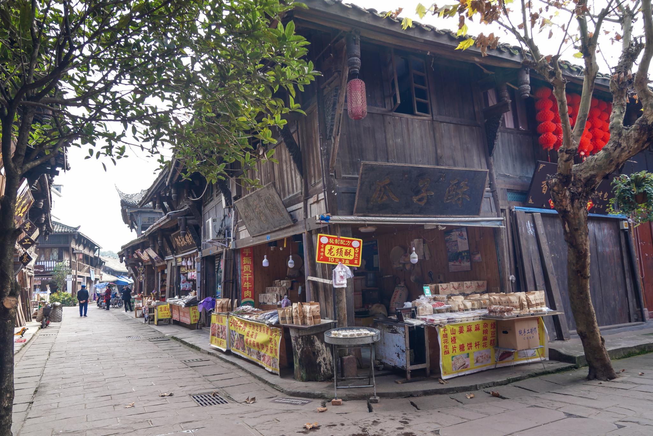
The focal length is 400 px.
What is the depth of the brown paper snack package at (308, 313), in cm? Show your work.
Endpoints: (305, 302), (309, 325)
True span ≈ 39.2 cm
Span in pixels = √((309 - 305)² + (325 - 302)²) = 23 px
Distance = focal length × true span / span in pixels = 400 × 39.2 / 23 = 681.7 cm
